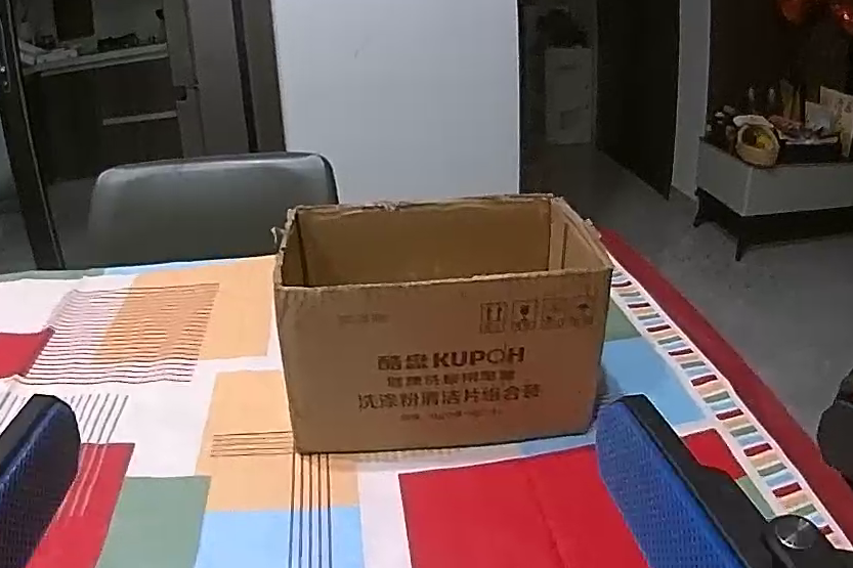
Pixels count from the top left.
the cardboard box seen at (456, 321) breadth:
22.6 cm.
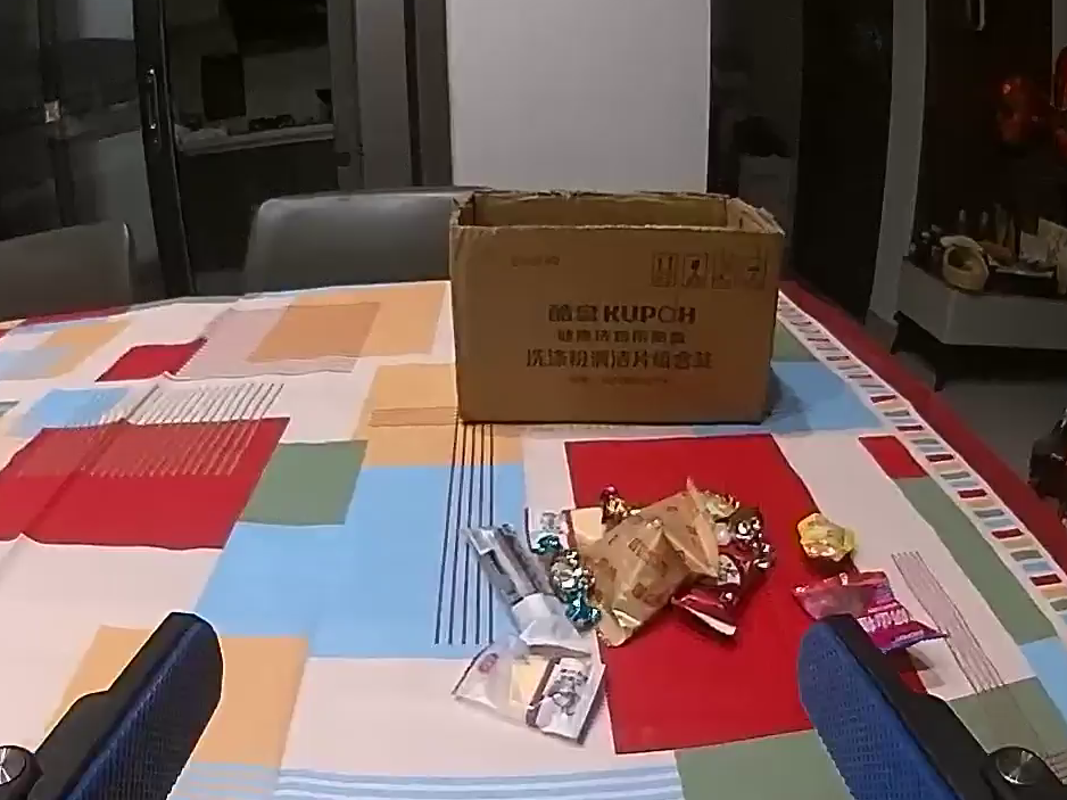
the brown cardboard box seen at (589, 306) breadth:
22.9 cm.
